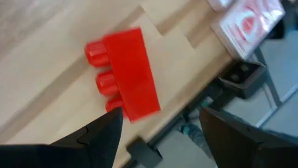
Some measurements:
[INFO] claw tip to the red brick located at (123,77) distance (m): 0.063
